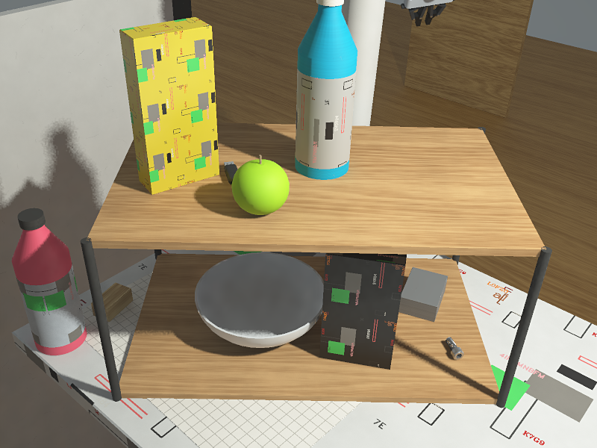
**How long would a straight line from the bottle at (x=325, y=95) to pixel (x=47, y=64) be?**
639 mm.

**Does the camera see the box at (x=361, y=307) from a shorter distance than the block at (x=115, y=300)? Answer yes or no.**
Yes.

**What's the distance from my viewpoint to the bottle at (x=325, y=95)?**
732 mm.

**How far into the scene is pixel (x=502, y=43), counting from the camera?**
3555 mm.

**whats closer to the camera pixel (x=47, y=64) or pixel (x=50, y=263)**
Pixel (x=50, y=263).

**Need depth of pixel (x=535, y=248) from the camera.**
686 mm.

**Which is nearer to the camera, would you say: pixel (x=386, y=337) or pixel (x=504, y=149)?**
Pixel (x=386, y=337).

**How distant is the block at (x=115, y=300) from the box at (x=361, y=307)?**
366 mm.

